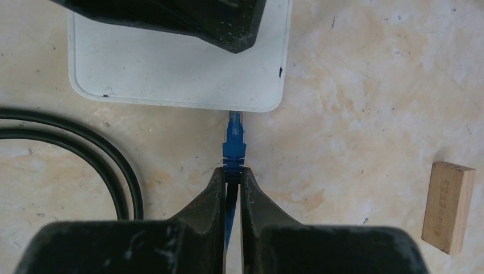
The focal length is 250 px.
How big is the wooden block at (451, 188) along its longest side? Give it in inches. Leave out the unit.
3.0
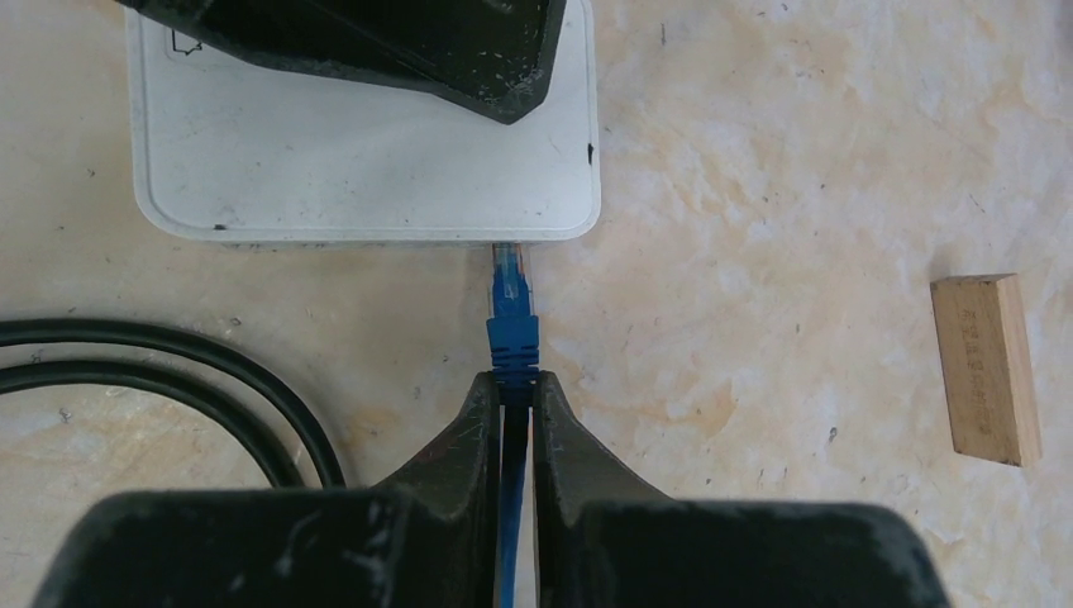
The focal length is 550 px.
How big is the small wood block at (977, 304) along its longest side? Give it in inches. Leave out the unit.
3.0
